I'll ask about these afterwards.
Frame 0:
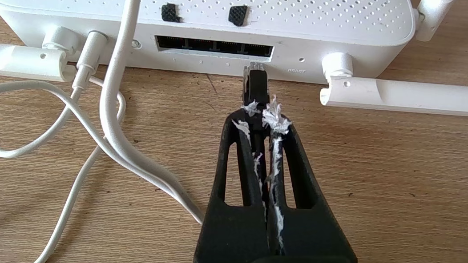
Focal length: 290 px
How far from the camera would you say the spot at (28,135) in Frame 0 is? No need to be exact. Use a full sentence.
From the lens, the spot at (28,135) in Frame 0 is about 136mm away.

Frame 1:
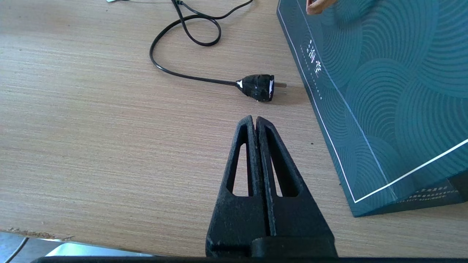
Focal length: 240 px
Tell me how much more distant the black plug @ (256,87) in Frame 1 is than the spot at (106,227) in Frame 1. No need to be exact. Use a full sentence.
Along the optical axis, the black plug @ (256,87) in Frame 1 is offset behind the spot at (106,227) in Frame 1 by 61mm.

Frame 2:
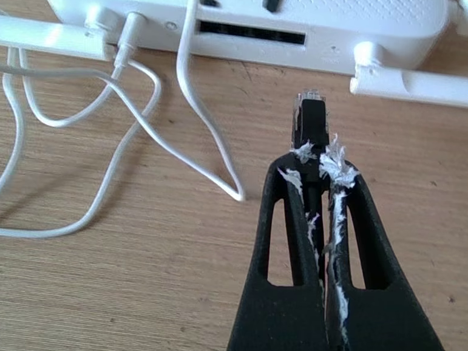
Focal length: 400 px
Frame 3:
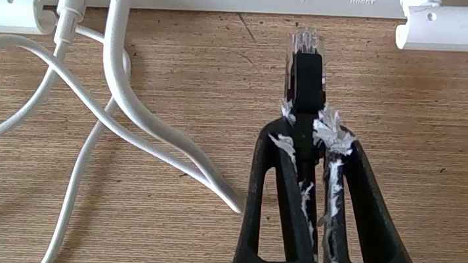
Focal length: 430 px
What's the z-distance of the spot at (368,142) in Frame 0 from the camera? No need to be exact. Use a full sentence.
Seen from the camera, the spot at (368,142) in Frame 0 lies at a depth of 144mm.

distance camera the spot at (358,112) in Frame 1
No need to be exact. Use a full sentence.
Seen from the camera, the spot at (358,112) in Frame 1 lies at a depth of 202mm.

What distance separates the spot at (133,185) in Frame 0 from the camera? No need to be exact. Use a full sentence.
The spot at (133,185) in Frame 0 has a depth from the camera of 128mm.

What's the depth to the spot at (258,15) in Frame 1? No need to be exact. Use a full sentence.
Looking through the camera, the spot at (258,15) in Frame 1 is about 370mm away.

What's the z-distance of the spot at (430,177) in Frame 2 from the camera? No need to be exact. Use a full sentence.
The distance between the camera and the spot at (430,177) in Frame 2 comes out to 182mm.

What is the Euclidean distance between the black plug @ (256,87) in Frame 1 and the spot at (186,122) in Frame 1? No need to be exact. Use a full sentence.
The estimated distance from the spot at (186,122) in Frame 1 to the black plug @ (256,87) in Frame 1 is 88mm.

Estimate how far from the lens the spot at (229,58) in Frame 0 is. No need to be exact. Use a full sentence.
The z-distance from the camera to the spot at (229,58) in Frame 0 is 142mm.

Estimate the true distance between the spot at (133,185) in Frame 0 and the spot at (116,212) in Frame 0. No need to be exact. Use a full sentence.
The direct distance between the spot at (133,185) in Frame 0 and the spot at (116,212) in Frame 0 works out to 13mm.

